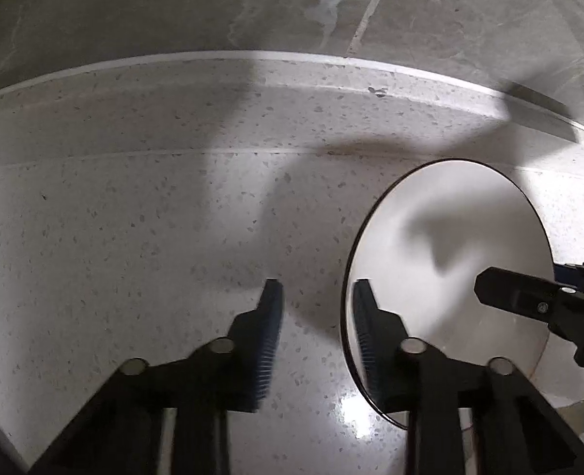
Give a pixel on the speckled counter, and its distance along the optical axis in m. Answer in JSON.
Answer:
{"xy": [132, 232], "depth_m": 0.166}

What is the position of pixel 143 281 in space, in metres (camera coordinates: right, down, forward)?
(-0.090, 0.028, 0.164)

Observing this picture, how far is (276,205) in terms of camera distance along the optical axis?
180 mm

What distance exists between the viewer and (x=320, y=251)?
180mm

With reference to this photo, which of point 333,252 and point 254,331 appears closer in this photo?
point 254,331

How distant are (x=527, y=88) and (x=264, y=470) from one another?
298mm

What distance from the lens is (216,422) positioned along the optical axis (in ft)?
0.193

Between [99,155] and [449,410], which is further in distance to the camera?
[99,155]

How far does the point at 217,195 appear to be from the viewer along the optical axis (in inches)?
6.92

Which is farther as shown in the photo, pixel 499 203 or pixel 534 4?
pixel 499 203

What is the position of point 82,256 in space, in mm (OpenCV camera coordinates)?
(-136, 15, 159)

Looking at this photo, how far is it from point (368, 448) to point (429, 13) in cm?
25.3

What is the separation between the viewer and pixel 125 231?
0.166 metres

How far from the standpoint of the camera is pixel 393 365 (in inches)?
2.79

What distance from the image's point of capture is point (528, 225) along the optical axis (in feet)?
0.439

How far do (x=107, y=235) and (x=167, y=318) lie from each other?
6.4 centimetres

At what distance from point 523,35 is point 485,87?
0.047 meters

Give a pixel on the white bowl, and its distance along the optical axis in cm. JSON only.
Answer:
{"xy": [447, 242], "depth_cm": 14.4}

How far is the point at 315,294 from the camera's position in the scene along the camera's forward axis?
0.579ft
